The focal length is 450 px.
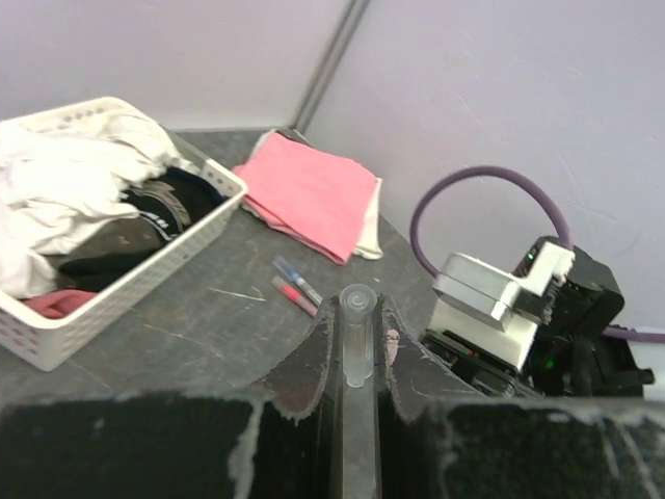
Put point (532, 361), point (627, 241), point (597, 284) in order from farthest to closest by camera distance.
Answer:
point (627, 241)
point (532, 361)
point (597, 284)

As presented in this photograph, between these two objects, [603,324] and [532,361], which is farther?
[532,361]

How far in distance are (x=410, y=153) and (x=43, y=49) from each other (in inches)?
21.90

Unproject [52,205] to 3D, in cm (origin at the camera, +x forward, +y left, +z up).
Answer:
(40.5, 24.1, 3.8)

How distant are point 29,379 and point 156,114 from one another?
0.46m

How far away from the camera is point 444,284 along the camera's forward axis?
236 mm

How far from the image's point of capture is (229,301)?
0.54 metres

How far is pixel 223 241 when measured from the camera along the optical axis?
1.979 ft

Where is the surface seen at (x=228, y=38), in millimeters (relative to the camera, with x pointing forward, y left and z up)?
(705, 160, 325)

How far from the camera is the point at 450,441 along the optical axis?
31 millimetres

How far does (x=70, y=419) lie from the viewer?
34mm

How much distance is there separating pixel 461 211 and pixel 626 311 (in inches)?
11.83

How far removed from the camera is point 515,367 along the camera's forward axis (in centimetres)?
25.3

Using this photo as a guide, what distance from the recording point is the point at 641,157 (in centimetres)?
59.1

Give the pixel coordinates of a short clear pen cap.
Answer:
(355,337)

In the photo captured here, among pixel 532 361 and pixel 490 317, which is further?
pixel 532 361

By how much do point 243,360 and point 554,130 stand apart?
550 mm

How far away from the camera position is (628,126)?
1.948ft
